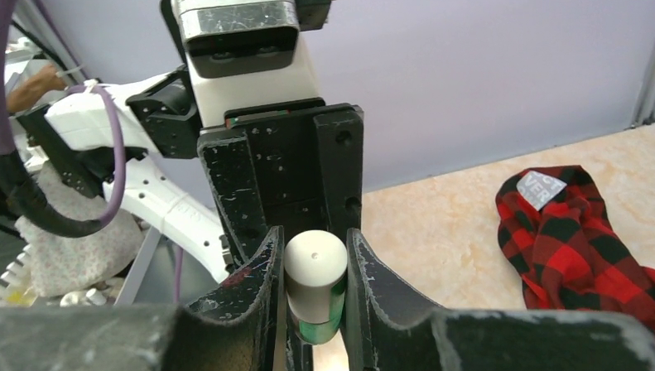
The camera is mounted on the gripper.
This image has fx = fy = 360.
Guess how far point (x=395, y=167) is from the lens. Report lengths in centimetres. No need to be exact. 77
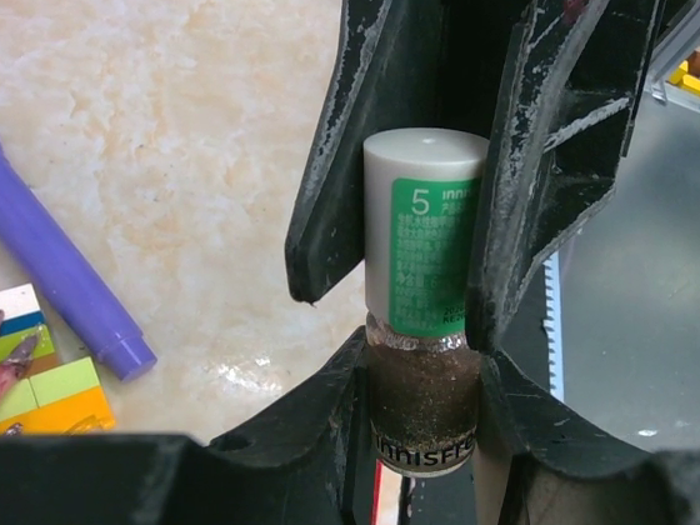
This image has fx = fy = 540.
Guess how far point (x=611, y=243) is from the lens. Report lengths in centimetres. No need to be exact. 54
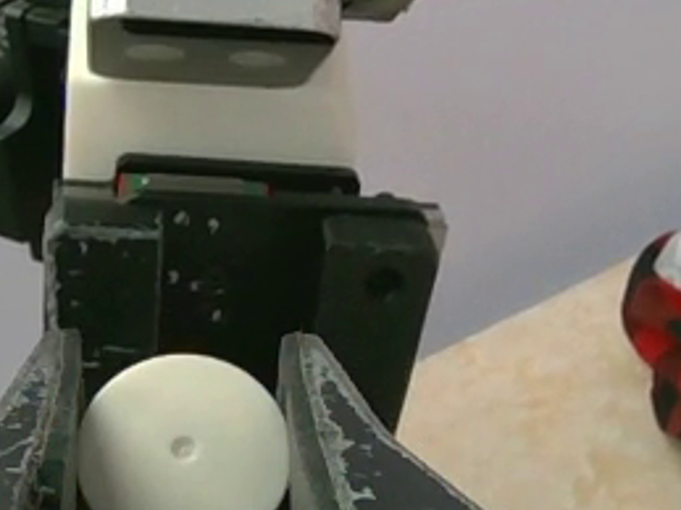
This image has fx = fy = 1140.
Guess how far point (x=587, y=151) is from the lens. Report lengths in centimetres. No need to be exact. 90
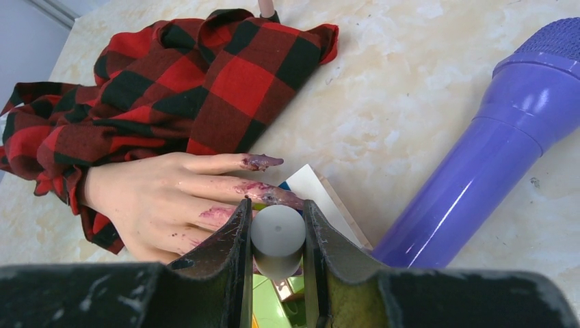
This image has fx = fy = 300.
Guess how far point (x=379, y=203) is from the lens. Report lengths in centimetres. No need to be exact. 19
